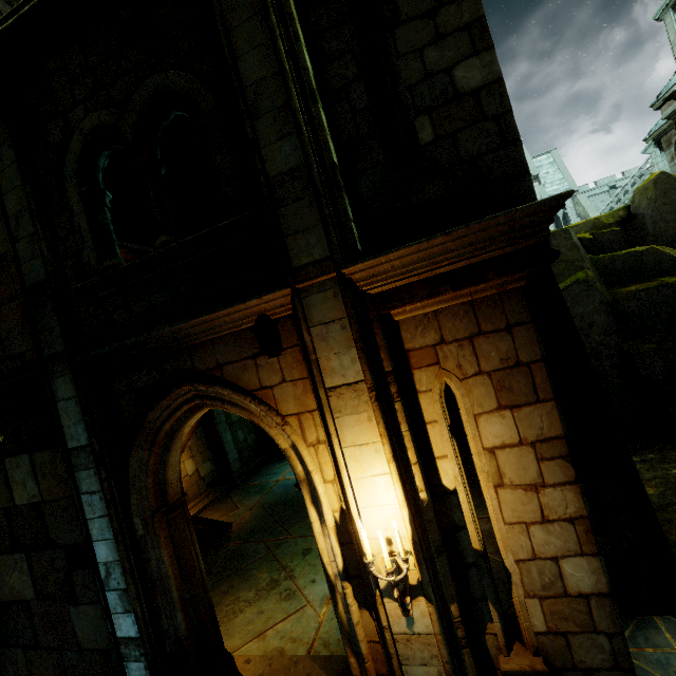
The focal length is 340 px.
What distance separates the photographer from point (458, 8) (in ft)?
10.8

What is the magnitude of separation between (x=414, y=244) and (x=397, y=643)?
4003mm

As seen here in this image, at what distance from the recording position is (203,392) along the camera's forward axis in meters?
4.11

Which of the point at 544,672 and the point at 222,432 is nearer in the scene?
the point at 544,672

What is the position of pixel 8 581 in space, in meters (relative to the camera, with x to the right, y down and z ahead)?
(-5.29, 3.91, 5.43)

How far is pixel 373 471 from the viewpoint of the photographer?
3.41 metres

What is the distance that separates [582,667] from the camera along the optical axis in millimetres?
3377

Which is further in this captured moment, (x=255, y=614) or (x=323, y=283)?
(x=255, y=614)

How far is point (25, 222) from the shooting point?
14.9ft

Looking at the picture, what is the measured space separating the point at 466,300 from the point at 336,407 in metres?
1.73

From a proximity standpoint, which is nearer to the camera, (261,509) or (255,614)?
(255,614)

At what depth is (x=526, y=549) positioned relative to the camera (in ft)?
11.3

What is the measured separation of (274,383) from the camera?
152 inches

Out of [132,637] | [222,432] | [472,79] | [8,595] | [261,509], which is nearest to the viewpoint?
[472,79]

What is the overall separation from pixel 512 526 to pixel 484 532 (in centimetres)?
442

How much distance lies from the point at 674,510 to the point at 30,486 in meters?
10.5

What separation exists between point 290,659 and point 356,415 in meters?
3.93

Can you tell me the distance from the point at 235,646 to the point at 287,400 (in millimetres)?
5300

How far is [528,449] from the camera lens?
339 centimetres

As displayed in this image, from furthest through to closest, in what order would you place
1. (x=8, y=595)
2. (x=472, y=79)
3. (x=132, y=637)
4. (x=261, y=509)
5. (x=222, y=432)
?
(x=222, y=432)
(x=261, y=509)
(x=8, y=595)
(x=132, y=637)
(x=472, y=79)

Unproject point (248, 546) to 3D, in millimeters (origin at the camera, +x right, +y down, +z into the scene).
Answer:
(-2414, 5641, 9141)

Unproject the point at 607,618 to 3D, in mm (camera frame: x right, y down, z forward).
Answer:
(2628, 2731, 3291)

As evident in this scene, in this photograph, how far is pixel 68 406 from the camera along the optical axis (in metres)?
4.52
